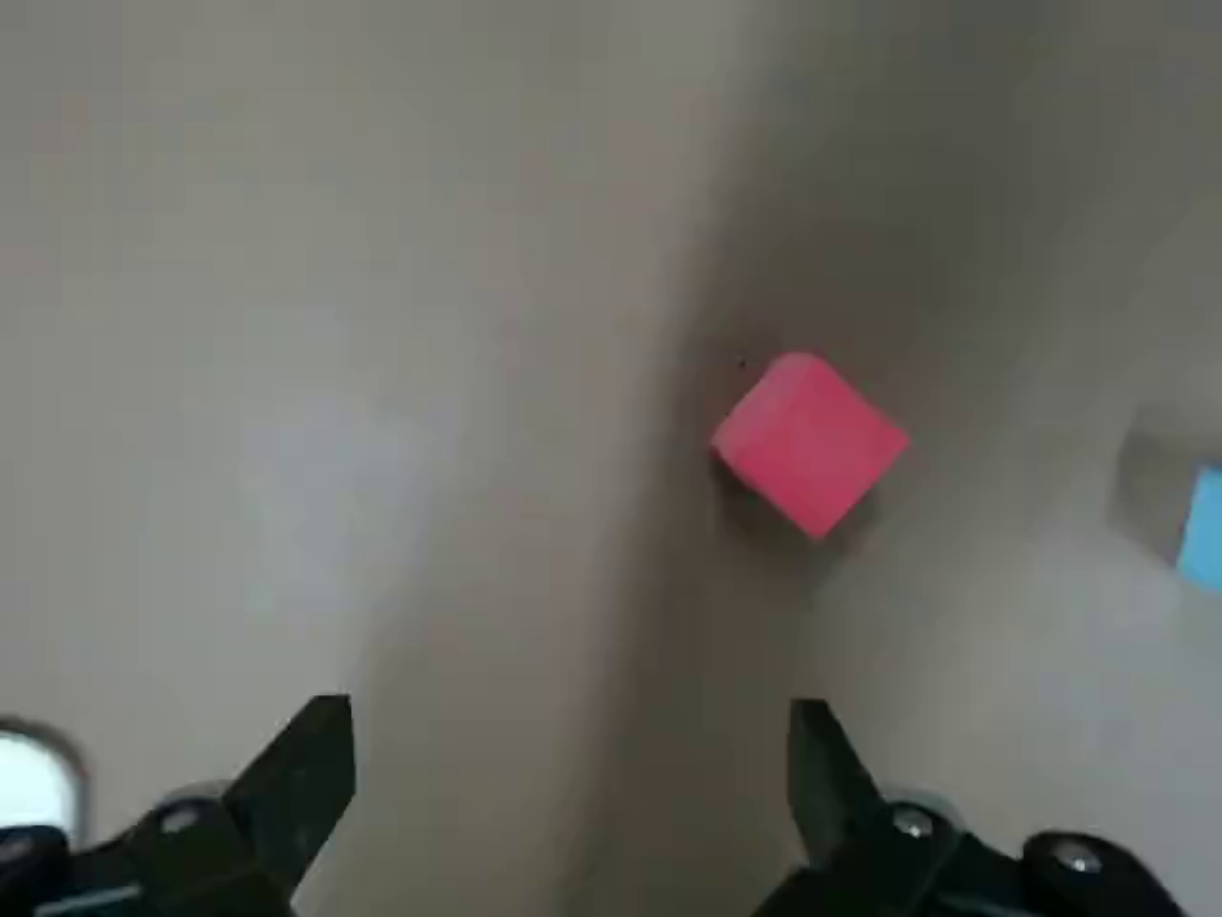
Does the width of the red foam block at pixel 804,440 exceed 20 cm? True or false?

False.

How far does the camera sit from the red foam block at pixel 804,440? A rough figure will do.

33 cm.

